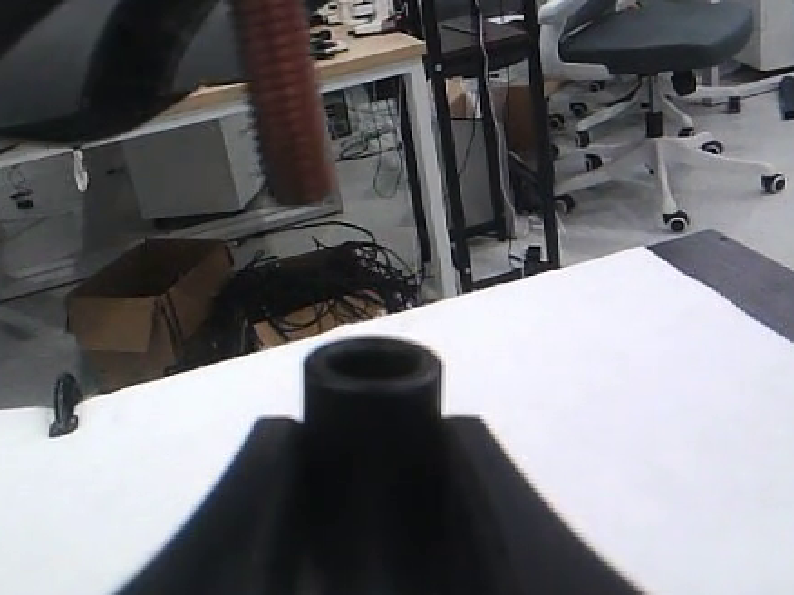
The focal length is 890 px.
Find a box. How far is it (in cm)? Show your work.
Position in the image: (133, 316)
Edges: (85, 355), (229, 257)
Size in the image = √((229 - 85)² + (355 - 257)²) = 174 px
Physical size ≈ 42.4 cm
Distance from the camera = focal length × physical size / size in the image = 890 × 42.4 / 174 = 216.9 cm
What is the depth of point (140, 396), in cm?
71.8
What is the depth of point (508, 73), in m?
2.63
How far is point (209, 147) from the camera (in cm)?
304.6
